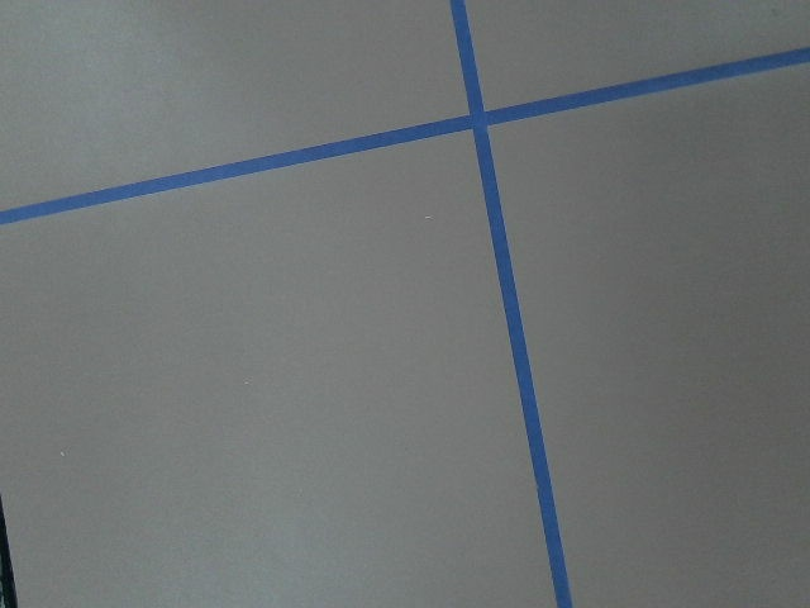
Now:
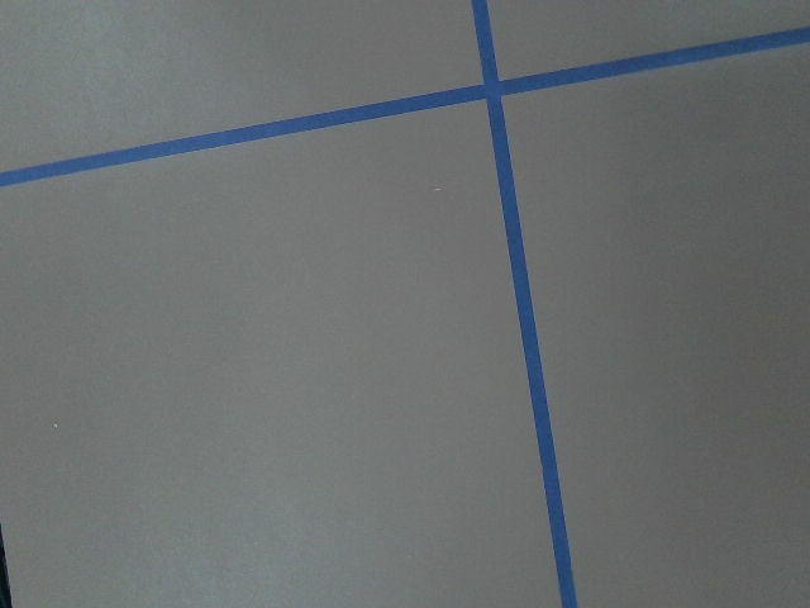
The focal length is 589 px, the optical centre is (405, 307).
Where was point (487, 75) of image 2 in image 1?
[473, 106]
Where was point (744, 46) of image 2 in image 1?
[721, 72]
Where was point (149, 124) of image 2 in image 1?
[150, 161]
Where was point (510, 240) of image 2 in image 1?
[500, 264]
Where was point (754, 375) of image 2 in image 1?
[742, 391]
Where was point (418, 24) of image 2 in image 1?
[405, 59]
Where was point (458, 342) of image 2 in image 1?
[452, 364]
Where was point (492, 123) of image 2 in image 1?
[480, 152]
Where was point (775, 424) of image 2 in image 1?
[764, 439]
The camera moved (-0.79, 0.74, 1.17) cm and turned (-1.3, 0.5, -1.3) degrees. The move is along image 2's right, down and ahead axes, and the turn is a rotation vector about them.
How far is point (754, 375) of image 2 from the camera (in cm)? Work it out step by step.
In image 1: (742, 391)
Lens distortion: small
With the camera's turn undone = (742, 391) rotated by (1.3, -0.5, 1.3) degrees = (732, 385)
Disparity in x = 732 − 754 = -22 px
Pixels from centre = 732 − 405 = 327 px
Depth = (focal length × move right − pixels from centre × move ahead) / disparity = (589 × (-0.79) − 327 × 1.17) / (-22) = (-465.31 − 382.59) / (-22) = -847.9 / (-22) = 38.5 cm
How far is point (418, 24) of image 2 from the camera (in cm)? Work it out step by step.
In image 1: (405, 59)
Lens distortion: small
With the camera's turn undone = (405, 59) rotated by (1.3, -0.5, 1.3) degrees = (406, 43)
Disparity in y = 43 − 24 = 19 px
Pixels from centre = 43 − 307 = -264 px
Depth = (focal length × move down − pixels from centre × move ahead) / disparity = (589 × 0.74 − (-264) × 1.17) / 19 = (435.86 − (-308.88)) / 19 = 744.74 / 19 = 39.2 cm
